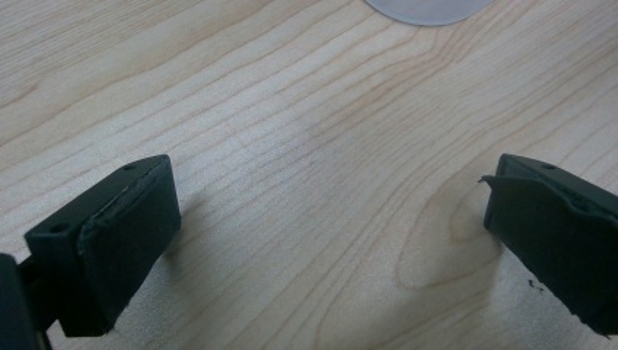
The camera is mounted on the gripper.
Question: distance point (191, 15) and point (223, 57)
(in centimeters)
Answer: ~2.6 cm

Question: Tell me how far into the scene point (191, 15) sits, measured from the camera. (in centimeters)
Answer: ~12.8 cm

Question: Compared with point (223, 57), is point (181, 235) farther from the camera? True or false?
Answer: False

